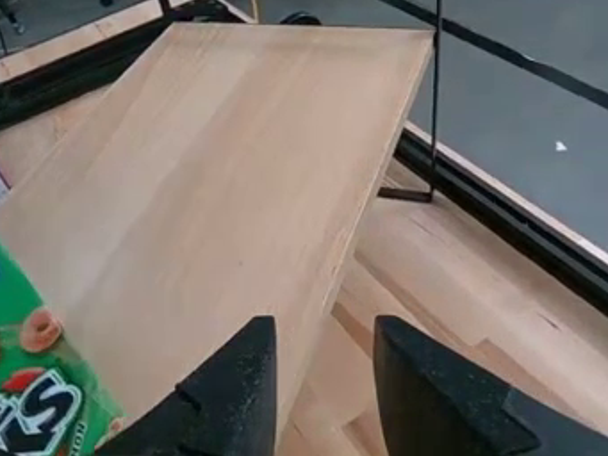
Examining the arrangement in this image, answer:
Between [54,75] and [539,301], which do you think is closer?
[539,301]

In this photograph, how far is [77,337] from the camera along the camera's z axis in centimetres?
23.5

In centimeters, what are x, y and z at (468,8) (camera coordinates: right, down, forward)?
(72.1, -97.3, 259.9)

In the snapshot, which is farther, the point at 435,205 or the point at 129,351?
the point at 435,205

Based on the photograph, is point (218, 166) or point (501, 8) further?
point (501, 8)

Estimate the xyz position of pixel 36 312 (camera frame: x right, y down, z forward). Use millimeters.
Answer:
(-59, 19, 124)

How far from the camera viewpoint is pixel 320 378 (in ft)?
1.236

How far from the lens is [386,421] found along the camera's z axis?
0.096m

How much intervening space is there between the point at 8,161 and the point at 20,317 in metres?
0.546

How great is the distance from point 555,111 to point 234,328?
6.544 ft

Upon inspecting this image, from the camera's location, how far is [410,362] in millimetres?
84

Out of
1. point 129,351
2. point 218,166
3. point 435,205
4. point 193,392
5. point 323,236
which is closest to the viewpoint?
point 193,392

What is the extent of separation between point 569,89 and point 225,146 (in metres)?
2.039

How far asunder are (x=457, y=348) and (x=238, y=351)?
1.047 ft

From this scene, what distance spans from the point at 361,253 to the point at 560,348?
0.153 meters

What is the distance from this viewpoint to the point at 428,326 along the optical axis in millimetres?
395

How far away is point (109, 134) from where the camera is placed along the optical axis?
340 mm

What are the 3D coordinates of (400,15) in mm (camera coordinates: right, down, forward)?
(432, -965, 2654)

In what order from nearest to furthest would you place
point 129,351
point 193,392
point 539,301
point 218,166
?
point 193,392 → point 129,351 → point 218,166 → point 539,301

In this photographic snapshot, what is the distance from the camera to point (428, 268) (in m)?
0.431

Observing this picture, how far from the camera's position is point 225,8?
722 mm

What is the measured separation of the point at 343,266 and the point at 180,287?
0.071 m

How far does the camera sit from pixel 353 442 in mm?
343
